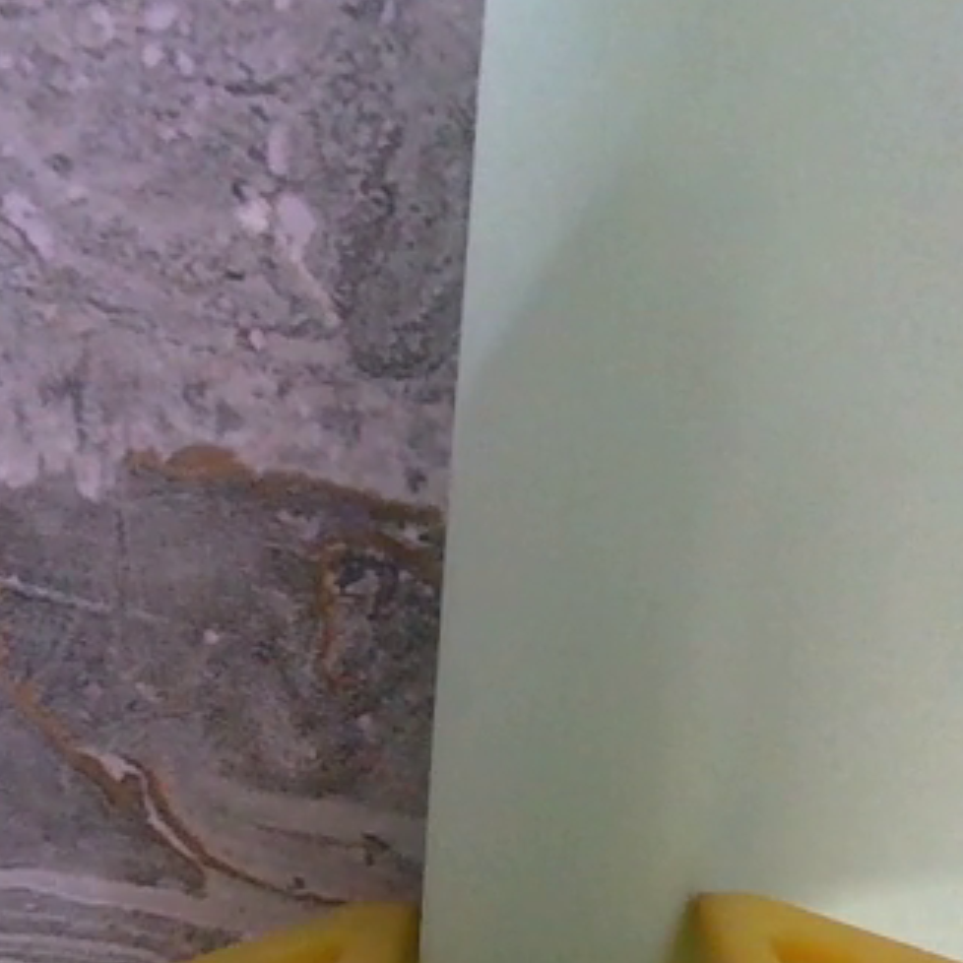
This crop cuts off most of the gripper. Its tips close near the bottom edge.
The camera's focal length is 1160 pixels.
Measured from the fingertips, the paper near (958, 536) is 0.05 m away.
